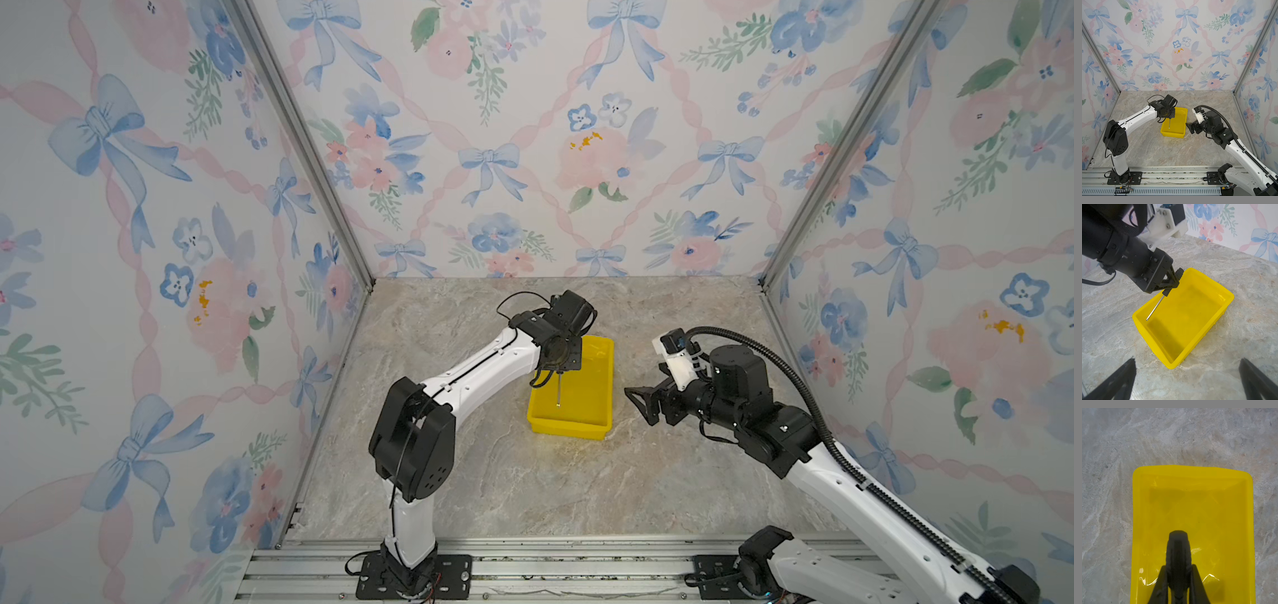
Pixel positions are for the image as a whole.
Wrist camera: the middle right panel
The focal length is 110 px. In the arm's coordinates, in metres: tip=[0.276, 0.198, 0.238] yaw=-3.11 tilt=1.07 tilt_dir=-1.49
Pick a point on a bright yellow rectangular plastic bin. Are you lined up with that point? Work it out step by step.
Bright yellow rectangular plastic bin: pixel (1193, 345)
Spot straight below the gripper: (1196, 375)
Gap right in the image ≈ -0.002 m
Gap up in the image ≈ 0.052 m
Image right, in the arm's axes = (cos(yaw), sin(yaw)) = (cos(-3.11), sin(-3.11)) = (-1.000, -0.032)
Image up, in the arm's axes = (-sin(yaw), cos(yaw)) = (0.032, -1.000)
Move = gap right · image right + gap up · image up = -0.002 · (-1.000, -0.032) + 0.052 · (0.032, -1.000) = (0.004, -0.052) m
New position = tip + move = (0.276, 0.198) + (0.004, -0.052) = (0.280, 0.146) m
Distance to move = √(0.004² + (-0.052)²) = 0.052 m
Lined up (within 0.02 m)? 0.052 ≥ 0.02, so no
